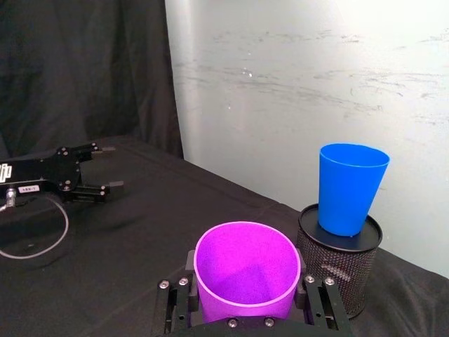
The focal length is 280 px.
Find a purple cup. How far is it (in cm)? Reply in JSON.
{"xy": [247, 263], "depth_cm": 16.4}
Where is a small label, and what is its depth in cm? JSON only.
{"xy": [35, 187], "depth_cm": 34.6}
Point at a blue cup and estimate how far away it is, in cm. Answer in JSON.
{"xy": [353, 168], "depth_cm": 24.0}
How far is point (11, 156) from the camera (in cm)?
74.1
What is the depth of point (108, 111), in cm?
87.1
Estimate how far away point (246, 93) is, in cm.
84.7
